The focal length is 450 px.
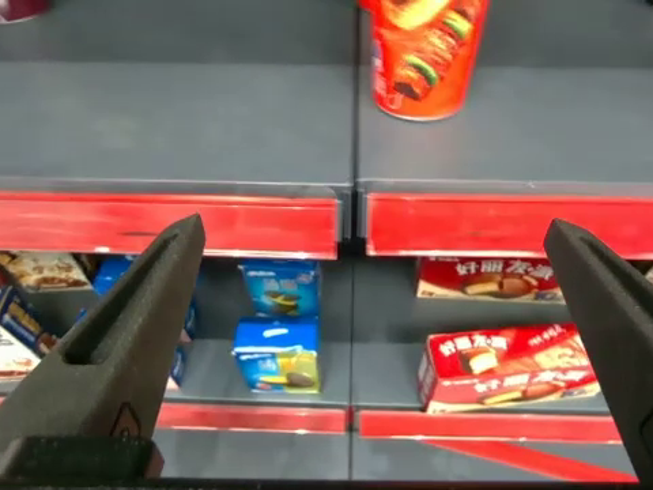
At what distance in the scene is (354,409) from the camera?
0.561 m

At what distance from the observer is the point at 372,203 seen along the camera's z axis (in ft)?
1.011

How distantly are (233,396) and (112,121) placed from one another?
0.363 metres

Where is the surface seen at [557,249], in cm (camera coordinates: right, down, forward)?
(6.2, 0.1, 11.5)

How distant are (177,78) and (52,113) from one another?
95 mm

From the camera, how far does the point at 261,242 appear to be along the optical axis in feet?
1.034

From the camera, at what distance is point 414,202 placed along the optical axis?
0.307 meters

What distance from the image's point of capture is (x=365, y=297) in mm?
646

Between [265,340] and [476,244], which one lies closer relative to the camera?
[476,244]

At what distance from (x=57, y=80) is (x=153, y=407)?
1.203 feet

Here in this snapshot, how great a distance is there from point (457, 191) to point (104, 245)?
0.809 feet

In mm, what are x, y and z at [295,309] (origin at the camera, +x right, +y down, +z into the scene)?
(-35, 79, 544)

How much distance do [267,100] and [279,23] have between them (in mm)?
114

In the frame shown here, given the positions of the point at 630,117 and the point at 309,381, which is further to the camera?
the point at 309,381

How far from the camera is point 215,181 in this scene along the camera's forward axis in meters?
0.300

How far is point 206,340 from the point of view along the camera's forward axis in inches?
23.75

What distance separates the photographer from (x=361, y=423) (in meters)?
0.564

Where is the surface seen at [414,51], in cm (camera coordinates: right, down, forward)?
(6.1, -13.2, 30.0)

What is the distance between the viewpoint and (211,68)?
37.7cm

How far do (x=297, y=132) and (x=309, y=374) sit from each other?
30.9 centimetres
